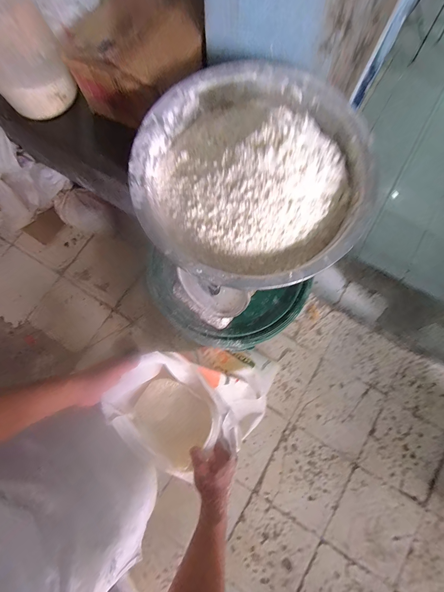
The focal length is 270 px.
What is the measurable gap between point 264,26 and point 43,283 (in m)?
1.321

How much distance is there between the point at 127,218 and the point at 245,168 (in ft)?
3.462

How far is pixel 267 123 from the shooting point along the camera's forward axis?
32.7 centimetres

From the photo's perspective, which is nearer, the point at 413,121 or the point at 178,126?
the point at 178,126

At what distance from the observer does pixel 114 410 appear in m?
0.526

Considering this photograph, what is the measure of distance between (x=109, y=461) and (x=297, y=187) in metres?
0.628

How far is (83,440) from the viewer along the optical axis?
0.585m

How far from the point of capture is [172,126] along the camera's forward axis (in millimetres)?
427

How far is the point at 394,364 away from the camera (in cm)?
119.3

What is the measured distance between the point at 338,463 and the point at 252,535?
42.9cm

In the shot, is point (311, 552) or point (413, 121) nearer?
point (311, 552)

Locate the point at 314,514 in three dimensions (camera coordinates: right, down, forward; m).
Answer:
(0.360, 0.845, 1.063)

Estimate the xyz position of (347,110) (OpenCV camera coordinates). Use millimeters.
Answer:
(178, -263, 389)

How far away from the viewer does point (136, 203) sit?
14.97 inches

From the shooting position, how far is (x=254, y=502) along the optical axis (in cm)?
107.3

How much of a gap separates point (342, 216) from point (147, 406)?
557 millimetres

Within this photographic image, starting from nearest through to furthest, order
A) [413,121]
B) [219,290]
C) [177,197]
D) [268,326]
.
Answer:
[177,197] → [219,290] → [268,326] → [413,121]

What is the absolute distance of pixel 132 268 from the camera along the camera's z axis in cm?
124.9

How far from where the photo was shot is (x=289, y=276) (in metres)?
0.353

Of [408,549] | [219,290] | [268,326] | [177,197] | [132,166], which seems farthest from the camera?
[408,549]

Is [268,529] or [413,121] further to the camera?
[413,121]

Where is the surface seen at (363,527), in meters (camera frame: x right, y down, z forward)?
(0.542, 0.888, 1.052)

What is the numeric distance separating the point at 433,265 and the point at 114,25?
6.518 ft
